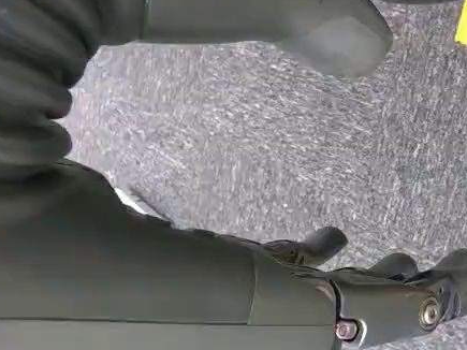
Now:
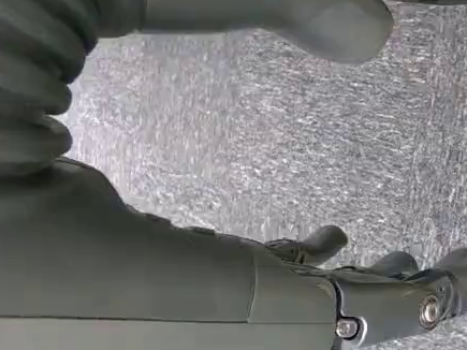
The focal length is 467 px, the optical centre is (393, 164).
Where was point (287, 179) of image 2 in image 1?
[258, 125]
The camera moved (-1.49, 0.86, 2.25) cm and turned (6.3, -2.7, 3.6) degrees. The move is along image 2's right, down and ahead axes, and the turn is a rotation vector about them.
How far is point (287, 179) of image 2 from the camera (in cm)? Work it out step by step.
Match in image 1: (258, 125)
Lens distortion: small
Without the rotation = (258, 125) rotated by (-6.3, 2.7, -3.6) degrees = (281, 184)
Disparity in x = 281 − 287 = -6 px, too small to triangulate
Estimated depth ≈ 86.5 cm
